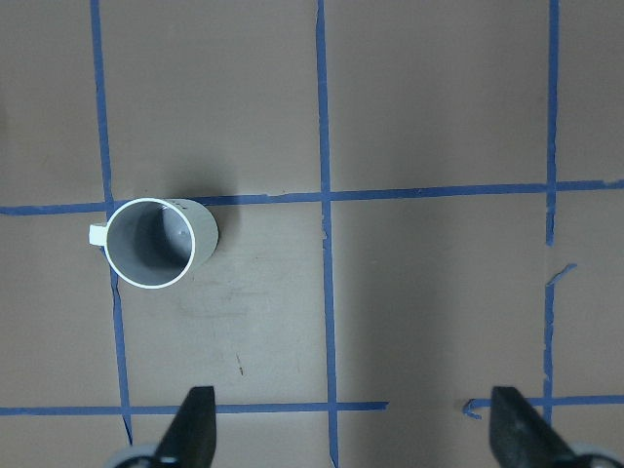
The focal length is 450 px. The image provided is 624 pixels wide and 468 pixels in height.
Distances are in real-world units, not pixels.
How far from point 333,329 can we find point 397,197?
16.2cm

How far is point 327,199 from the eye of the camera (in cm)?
49.1

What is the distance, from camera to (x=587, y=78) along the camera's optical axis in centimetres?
46.7

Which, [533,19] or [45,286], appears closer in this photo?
[533,19]

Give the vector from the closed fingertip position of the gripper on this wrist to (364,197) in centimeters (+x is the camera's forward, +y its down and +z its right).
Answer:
(32.9, -9.7, 4.0)

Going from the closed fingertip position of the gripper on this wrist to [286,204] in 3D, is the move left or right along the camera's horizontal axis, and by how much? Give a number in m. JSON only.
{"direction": "left", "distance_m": 0.045}

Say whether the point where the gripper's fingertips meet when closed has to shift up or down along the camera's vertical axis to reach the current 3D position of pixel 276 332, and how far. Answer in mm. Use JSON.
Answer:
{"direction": "down", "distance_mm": 54}

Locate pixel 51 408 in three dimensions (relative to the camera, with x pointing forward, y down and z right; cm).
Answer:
(52.8, 20.6, -31.2)

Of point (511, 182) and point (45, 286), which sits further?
point (45, 286)

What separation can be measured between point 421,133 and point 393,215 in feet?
0.304

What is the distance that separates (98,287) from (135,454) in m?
0.200

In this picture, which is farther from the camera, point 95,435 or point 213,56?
point 95,435

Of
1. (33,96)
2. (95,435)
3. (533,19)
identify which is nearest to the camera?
(533,19)

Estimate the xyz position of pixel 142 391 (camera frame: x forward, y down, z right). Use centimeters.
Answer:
(52.1, 18.3, -20.1)

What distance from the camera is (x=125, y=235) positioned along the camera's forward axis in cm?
44.2

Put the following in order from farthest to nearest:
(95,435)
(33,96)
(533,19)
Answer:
(95,435)
(33,96)
(533,19)

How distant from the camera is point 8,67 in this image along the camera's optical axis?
0.491 meters

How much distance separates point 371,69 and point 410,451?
42.7 cm

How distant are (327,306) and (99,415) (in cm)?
29.7

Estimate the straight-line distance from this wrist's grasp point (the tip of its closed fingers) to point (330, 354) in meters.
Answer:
0.356

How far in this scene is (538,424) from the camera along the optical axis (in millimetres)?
120

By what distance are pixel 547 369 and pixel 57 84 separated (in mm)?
624

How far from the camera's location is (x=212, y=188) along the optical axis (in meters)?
0.496

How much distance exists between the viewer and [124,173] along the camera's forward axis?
0.498 meters

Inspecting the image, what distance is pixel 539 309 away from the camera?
1.616 feet

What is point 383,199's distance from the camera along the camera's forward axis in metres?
0.488

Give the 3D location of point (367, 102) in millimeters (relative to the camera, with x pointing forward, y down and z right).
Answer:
(479, -139, 54)
